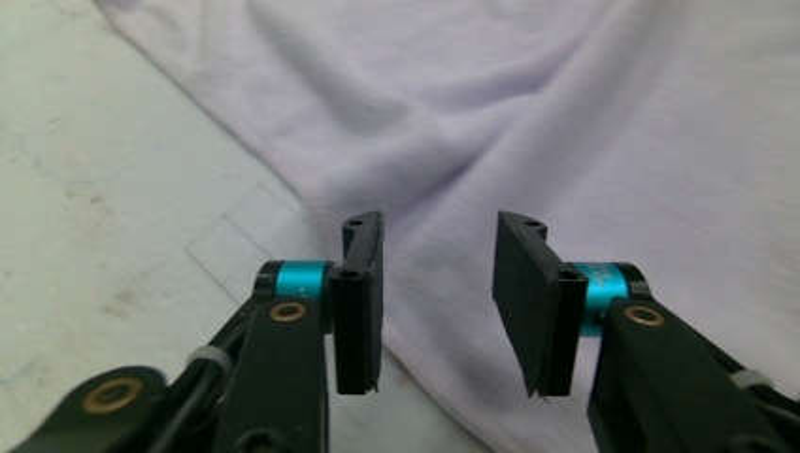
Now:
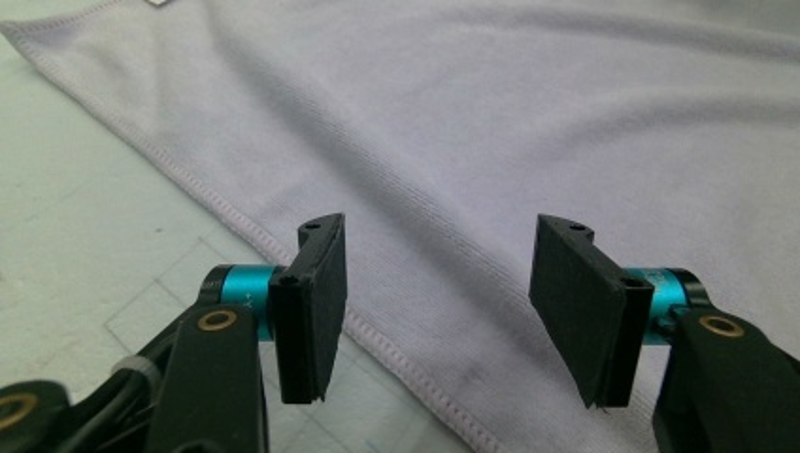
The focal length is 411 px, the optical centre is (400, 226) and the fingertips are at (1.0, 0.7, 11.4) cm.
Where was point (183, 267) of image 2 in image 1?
[246, 206]
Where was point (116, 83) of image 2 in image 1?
[170, 36]
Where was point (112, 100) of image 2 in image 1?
[166, 49]
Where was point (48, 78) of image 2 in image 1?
[122, 34]
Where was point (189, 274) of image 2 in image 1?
[251, 212]
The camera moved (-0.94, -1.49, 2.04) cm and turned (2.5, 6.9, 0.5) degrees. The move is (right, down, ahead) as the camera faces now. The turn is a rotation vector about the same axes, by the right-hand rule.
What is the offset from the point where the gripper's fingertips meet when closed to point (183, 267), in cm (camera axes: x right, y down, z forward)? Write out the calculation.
Same point in image 1: (246, 206)
Lens distortion: small
Without the rotation = (246, 206) rotated by (-2.5, -6.9, -0.5) degrees = (187, 225)
Shift in y = 225 - 267 = -42 px
Pixels from centre = 225 - 226 = -1 px
Depth = (focal length × move down - pixels from centre × move ahead) / shift = (411 × (-1.49) - (-1) × 2.04) / (-42) = (-612.39 - (-2.04)) / (-42) = -610.35 / (-42) = 14.5 cm
Right of the camera = (x - centre x) × depth / focal length = (183 - 400) × 14.5 / 411 = -7.7 cm
Down from the camera = (y - centre y) × depth / focal length = (267 - 226) × 14.5 / 411 = 1.4 cm
From the fingertips = (right, down, depth) - fingertips = (-7.7, 1.4, 14.5) - (1.0, 0.7, 11.4) = (-8.7, 0.7, 3.1) cm
Would closing now pinch that exact spot? no
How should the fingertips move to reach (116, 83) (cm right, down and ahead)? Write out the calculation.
Same point in image 1: (170, 36)
Lens distortion: too large to triangulate
Depth by eye ≈ 19.2 cm
Right of the camera = (x - centre x) × depth / focal length = (116 - 400) × 19.2 / 411 = -13.3 cm
Down from the camera = (y - centre y) × depth / focal length = (83 - 226) × 19.2 / 411 = -6.7 cm
From the fingertips = (right, down, depth) - fingertips = (-13.3, -6.7, 19.2) - (1.0, 0.7, 11.4) = (-14.3, -7.4, 7.8) cm
Would closing now pinch that exact spot? no
